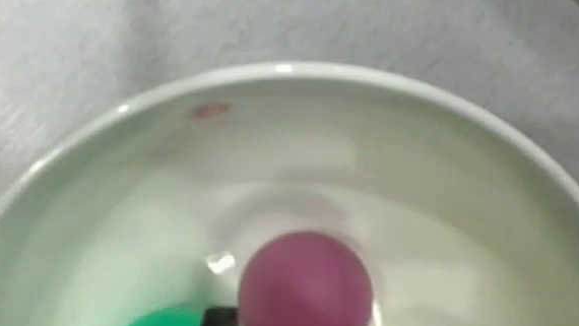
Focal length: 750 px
the camera and the white bowl @ (483,225) less than 10 cm apart?
[A] No
[B] Yes
[A]
the camera and pixel (341,294) less than 40 cm apart?
[A] No
[B] Yes
[B]
the camera and pixel (47,202) less than 30 cm apart?
[A] No
[B] Yes
[B]
the camera and pixel (333,240) less than 30 cm apart?
[A] No
[B] Yes
[B]
